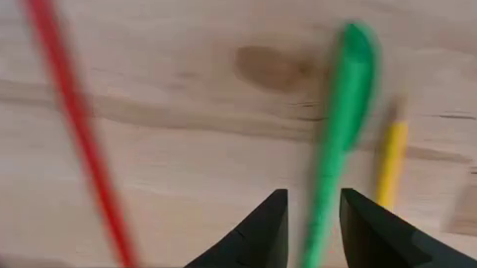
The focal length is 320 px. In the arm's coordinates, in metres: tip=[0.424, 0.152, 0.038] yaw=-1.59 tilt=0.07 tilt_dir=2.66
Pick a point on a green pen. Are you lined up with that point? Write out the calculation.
Green pen: at (341, 136)
Going straight down, the gripper lands at: (313, 152)
Offset right in the picture ≈ 0.011 m
Offset up in the picture ≈ 0.011 m
Picture right, in the arm's axes = (cos(yaw), sin(yaw)) = (cos(-1.59), sin(-1.59)) = (-0.019, -1.000)
Picture up, in the arm's axes = (-sin(yaw), cos(yaw)) = (1.000, -0.019)
Move = offset right × picture right + offset up × picture up = 0.011 × (-0.019, -1.000) + 0.011 × (1.000, -0.019) = (0.011, -0.011) m
Target = tip + move = (0.424, 0.152) + (0.011, -0.011) = (0.435, 0.141) m
Distance to move = √(0.011² + (-0.011)²) = 0.016 m
Lined up (within 0.02 m)? 0.016 < 0.02, so yes
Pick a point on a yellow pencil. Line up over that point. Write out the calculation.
Yellow pencil: at (389, 161)
Going straight down, the gripper lands at: (313, 152)
Offset right in the picture ≈ 0.034 m
Offset up in the picture ≈ -0.003 m
Picture right, in the arm's axes = (cos(yaw), sin(yaw)) = (cos(-1.59), sin(-1.59)) = (-0.019, -1.000)
Picture up, in the arm's axes = (-sin(yaw), cos(yaw)) = (1.000, -0.019)
Move = offset right × picture right + offset up × picture up = 0.034 × (-0.019, -1.000) + (-0.003) × (1.000, -0.019) = (-0.004, -0.034) m
Target = tip + move = (0.424, 0.152) + (-0.004, -0.034) = (0.420, 0.118) m
Distance to move = √((-0.004)² + (-0.034)²) = 0.034 m
Lined up already (within 0.02 m)? 0.034 ≥ 0.02, so no
